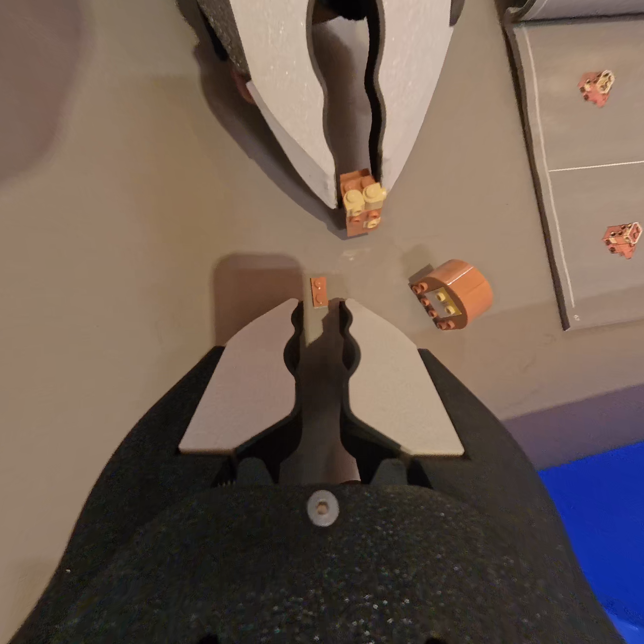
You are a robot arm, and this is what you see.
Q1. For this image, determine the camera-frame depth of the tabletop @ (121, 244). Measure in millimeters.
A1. 144 mm

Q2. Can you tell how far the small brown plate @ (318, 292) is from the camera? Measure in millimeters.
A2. 148 mm

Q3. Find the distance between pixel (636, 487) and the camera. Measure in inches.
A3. 4.7 in

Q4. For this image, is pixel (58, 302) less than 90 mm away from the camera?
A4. No

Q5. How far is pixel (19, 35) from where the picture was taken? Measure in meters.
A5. 0.145 m

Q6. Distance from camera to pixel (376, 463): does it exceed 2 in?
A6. Yes

